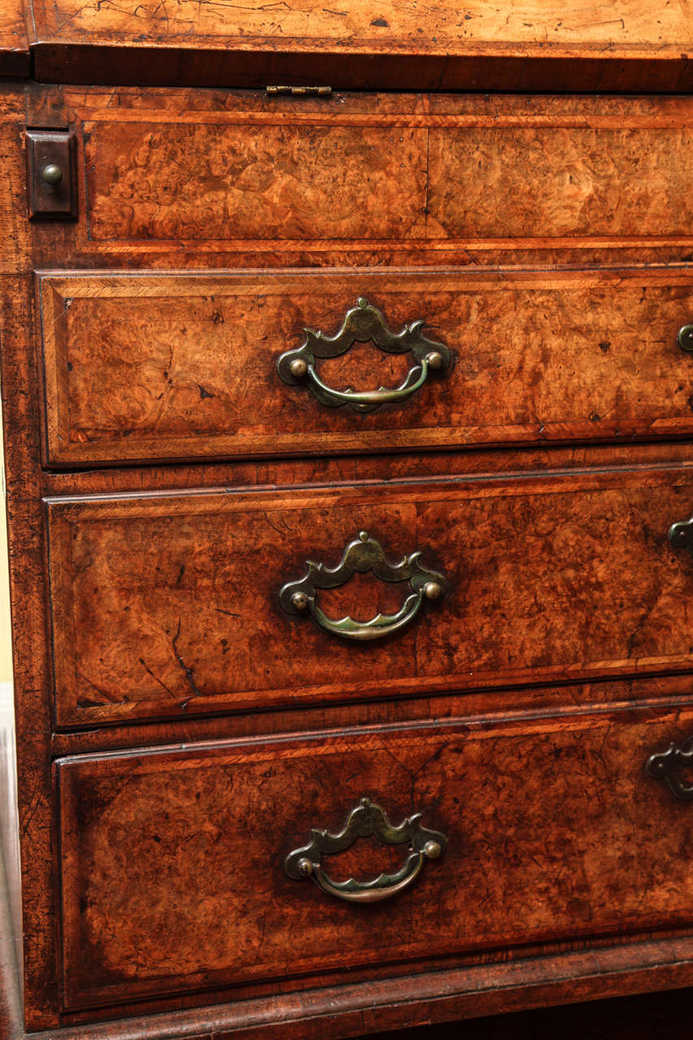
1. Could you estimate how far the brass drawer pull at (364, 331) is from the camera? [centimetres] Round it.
95
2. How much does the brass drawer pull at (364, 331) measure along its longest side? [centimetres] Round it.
11
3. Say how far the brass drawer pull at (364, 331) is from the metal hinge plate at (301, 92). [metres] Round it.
0.15
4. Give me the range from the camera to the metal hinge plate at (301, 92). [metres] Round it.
0.93
